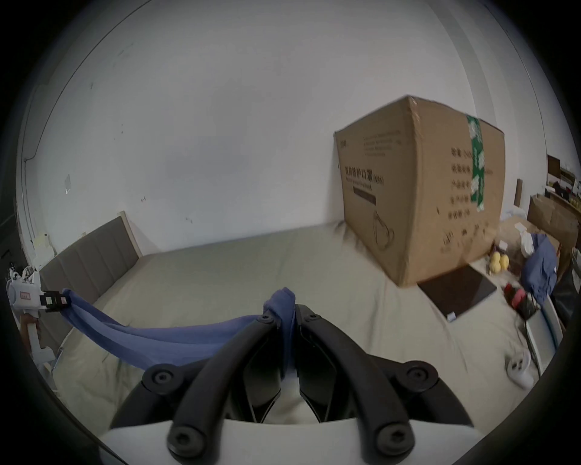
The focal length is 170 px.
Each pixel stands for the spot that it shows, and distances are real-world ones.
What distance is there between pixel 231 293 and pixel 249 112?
84.5cm

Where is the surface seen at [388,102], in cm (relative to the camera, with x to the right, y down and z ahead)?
(55.0, -73.7, 68.2)

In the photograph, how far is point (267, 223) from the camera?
3.197 feet

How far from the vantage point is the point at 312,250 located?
27.76 inches

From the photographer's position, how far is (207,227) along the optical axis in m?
0.971

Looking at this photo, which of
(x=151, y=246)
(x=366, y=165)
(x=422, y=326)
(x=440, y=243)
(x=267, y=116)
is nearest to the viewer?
(x=422, y=326)

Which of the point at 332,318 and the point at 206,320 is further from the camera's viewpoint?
the point at 206,320

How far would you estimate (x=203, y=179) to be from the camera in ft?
2.825

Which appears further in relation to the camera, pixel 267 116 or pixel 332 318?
pixel 267 116

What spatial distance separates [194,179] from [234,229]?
1.257 ft

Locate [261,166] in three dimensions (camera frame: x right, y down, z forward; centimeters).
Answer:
(-15.2, -34.9, 84.9)

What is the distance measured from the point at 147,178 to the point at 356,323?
1309mm

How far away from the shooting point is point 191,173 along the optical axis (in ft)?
2.763

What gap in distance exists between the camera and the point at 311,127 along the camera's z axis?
30.42 inches

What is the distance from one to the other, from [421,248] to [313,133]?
0.729 metres

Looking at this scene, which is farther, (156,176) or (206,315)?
(156,176)

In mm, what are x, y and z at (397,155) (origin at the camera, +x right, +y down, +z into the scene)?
(239, -174, 312)

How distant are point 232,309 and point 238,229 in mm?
597

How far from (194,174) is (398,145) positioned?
968 mm

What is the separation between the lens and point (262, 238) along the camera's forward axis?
911 millimetres

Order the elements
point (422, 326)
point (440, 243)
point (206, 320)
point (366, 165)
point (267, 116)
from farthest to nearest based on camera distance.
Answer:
point (267, 116) > point (366, 165) > point (206, 320) > point (440, 243) > point (422, 326)

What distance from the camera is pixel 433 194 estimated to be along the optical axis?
30.2 centimetres

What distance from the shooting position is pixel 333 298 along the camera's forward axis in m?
0.445
